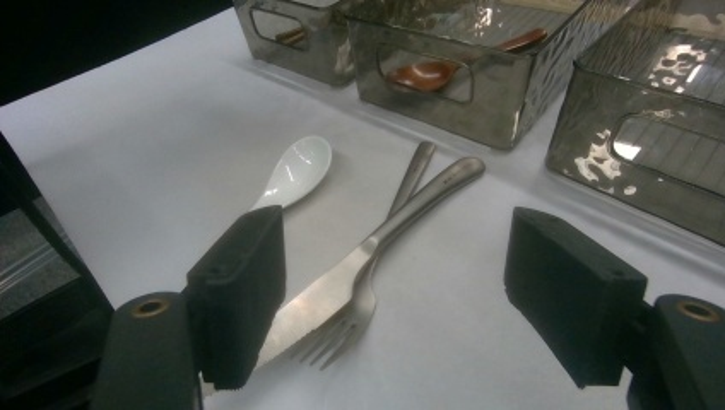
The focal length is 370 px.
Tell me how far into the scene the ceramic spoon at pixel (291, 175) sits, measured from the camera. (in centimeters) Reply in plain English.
The range from the camera to the ceramic spoon at pixel (291, 175) is 27.2 cm.
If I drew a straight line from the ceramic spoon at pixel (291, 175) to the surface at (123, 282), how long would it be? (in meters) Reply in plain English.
The vector from the ceramic spoon at pixel (291, 175) to the surface at (123, 282) has a length of 0.130 m.
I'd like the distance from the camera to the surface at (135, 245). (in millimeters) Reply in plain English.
The range from the camera to the surface at (135, 245) is 260 mm.
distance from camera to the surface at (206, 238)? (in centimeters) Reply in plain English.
Looking through the camera, the surface at (206, 238) is about 25.6 cm away.
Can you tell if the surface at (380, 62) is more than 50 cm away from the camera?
No
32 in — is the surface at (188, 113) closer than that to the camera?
Yes
